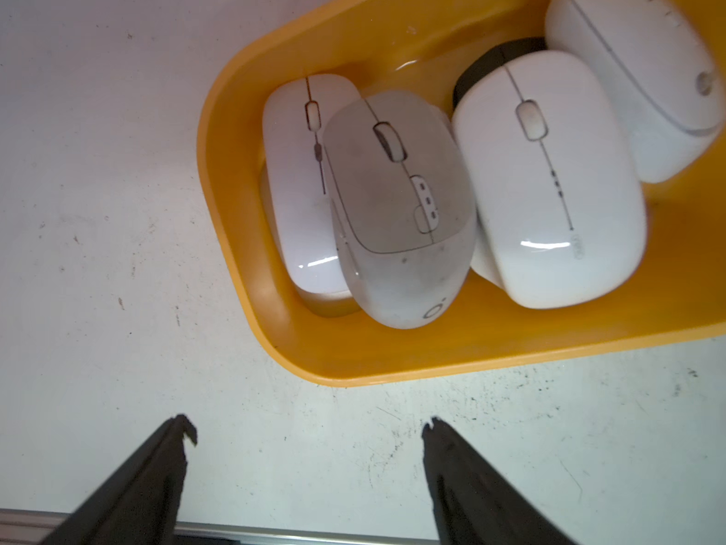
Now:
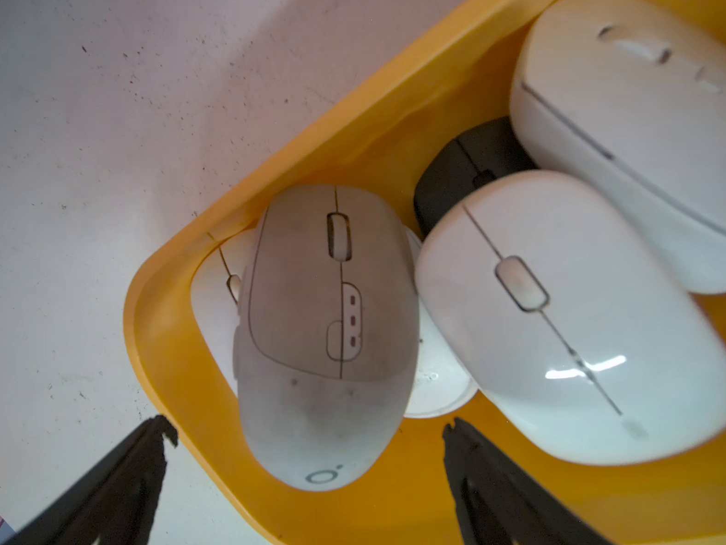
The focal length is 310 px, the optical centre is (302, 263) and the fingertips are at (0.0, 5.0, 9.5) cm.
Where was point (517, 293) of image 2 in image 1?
[527, 125]
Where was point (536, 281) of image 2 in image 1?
[542, 116]
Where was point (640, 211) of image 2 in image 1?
[617, 92]
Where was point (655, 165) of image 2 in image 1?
[633, 57]
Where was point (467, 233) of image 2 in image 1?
[501, 83]
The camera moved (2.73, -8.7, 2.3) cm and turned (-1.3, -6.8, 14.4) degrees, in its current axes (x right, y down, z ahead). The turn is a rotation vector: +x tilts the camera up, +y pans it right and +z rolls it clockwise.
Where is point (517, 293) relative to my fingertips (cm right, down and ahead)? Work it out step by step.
Same point in image 1: (527, 125)
Lens distortion: small
Without the rotation = (527, 125) rotated by (1.3, 6.8, -14.4) degrees = (543, 41)
Disparity in y = 41 − 293 = -252 px
Pixels from centre = 41 − 263 = -222 px
Depth = (focal length × move down − pixels from centre × move ahead) ÷ disparity = (310 × (-8.7) − (-222) × 2.3) ÷ (-252) = (-2697 − (-510.6)) ÷ (-252) = -2186.4 ÷ (-252) = 8.7 cm
Right of the camera = (x − centre x) × depth ÷ focal length = (517 − 302) × 8.7 ÷ 310 = 6.0 cm
Down from the camera = (y − centre y) × depth ÷ focal length = (293 − 263) × 8.7 ÷ 310 = 0.8 cm
From the fingertips = (right, down, depth) − fingertips = (6.0, 0.8, 8.7) − (0.0, 5.0, 9.5) = (6.0, -4.2, -0.8) cm
If I closed now, would that point be between the fingertips? no
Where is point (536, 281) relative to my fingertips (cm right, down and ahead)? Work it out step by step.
Same point in image 1: (542, 116)
Lens distortion: small
Without the rotation = (542, 116) rotated by (1.3, 6.8, -14.4) degrees = (558, 25)
Disparity in y = 25 − 281 = -256 px
Pixels from centre = 25 − 263 = -238 px
Depth = (focal length × move down − pixels from centre × move ahead) ÷ disparity = (310 × (-8.7) − (-238) × 2.3) ÷ (-256) = (-2697 − (-547.4)) ÷ (-256) = -2149.6 ÷ (-256) = 8.4 cm
Right of the camera = (x − centre x) × depth ÷ focal length = (536 − 302) × 8.4 ÷ 310 = 6.3 cm
Down from the camera = (y − centre y) × depth ÷ focal length = (281 − 263) × 8.4 ÷ 310 = 0.5 cm
From the fingertips = (right, down, depth) − fingertips = (6.3, 0.5, 8.4) − (0.0, 5.0, 9.5) = (6.3, -4.5, -1.1) cm
If I closed now, would that point be between the fingertips? no
